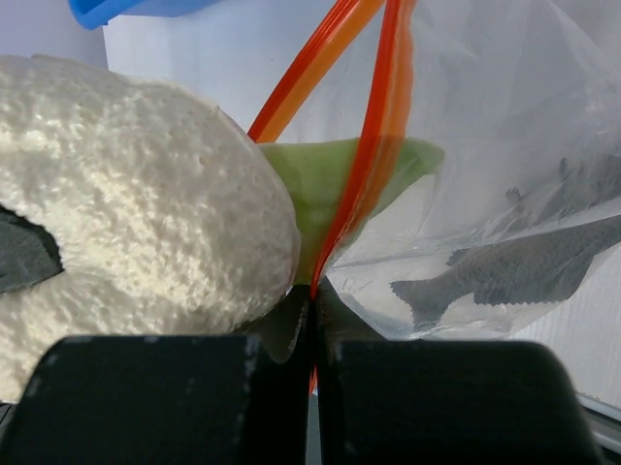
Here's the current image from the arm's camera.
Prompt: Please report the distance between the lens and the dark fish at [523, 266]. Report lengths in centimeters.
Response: 30.6 centimeters.

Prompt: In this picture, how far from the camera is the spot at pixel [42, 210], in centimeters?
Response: 8.5 centimeters.

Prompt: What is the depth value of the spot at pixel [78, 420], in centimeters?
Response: 3.1 centimeters.

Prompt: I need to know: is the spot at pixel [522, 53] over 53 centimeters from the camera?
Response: No.

